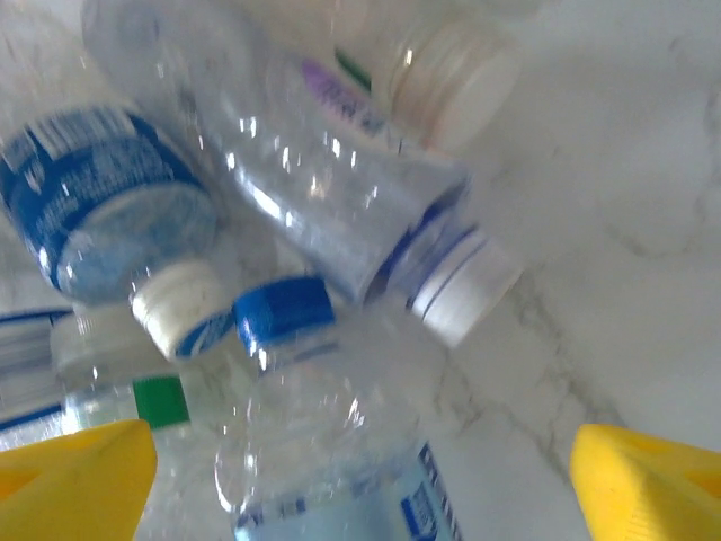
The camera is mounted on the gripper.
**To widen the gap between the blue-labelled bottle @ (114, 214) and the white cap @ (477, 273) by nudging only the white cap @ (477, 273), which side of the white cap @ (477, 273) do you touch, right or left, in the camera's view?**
Left.

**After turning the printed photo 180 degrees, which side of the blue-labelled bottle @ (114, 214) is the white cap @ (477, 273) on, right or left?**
Left.

